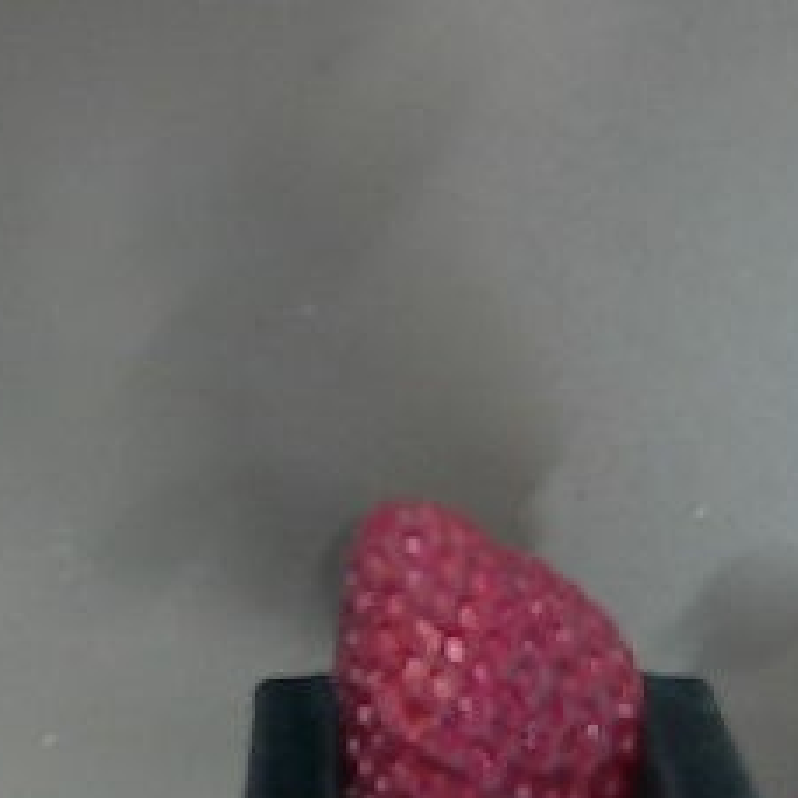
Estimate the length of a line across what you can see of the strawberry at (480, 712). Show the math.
True size ≈ 2.7 cm
Edges: (338, 694), (639, 734)
Size in the image = √((639 - 338)² + (734 - 694)²) = 304 px
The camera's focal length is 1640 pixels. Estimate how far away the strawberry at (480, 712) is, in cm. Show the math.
Depth = focal length · true size / size in the image = 1640 · 2.7 / 304 = 14.6 cm
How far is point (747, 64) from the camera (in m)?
0.133
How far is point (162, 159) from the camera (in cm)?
13.5
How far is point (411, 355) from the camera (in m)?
0.148
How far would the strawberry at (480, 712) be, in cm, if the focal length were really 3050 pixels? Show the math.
Depth = focal length · true size / size in the image = 3050 · 2.7 / 304 = 27.1 cm
